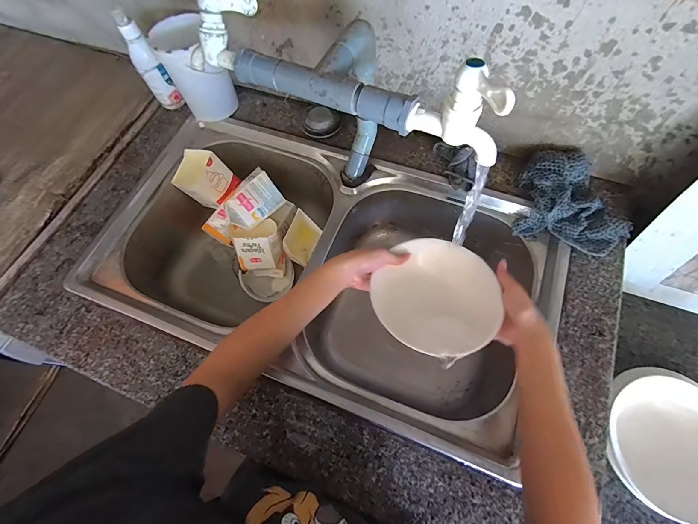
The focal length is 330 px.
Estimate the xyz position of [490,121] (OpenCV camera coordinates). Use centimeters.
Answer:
(23.7, -23.6, 54.9)

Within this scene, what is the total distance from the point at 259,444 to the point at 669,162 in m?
0.72

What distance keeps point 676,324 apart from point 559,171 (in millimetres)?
344

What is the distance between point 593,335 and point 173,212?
2.435 ft

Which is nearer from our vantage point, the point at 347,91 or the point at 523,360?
the point at 347,91

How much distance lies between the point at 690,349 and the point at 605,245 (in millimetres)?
252

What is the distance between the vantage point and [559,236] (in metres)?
0.52

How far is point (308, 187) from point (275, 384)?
386mm

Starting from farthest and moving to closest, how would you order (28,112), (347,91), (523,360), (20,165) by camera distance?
(28,112) → (20,165) → (523,360) → (347,91)

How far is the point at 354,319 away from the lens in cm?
65.0

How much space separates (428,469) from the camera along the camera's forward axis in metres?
0.41

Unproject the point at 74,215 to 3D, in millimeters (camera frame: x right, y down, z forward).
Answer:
(-490, -83, 585)

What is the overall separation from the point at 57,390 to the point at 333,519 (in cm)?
153.2

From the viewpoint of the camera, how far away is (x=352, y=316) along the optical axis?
2.138 ft

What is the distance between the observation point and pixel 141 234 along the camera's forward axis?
0.60 m

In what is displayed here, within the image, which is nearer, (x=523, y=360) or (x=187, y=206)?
(x=523, y=360)

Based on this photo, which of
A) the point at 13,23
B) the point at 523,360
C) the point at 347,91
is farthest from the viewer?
the point at 13,23

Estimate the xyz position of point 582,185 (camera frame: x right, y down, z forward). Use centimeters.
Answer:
(37.5, -12.2, 52.5)

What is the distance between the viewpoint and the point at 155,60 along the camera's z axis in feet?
1.96

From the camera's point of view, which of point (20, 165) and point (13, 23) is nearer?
point (20, 165)

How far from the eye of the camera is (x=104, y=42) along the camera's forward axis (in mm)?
761

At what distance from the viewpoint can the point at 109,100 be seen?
0.70 m

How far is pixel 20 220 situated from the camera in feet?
1.89
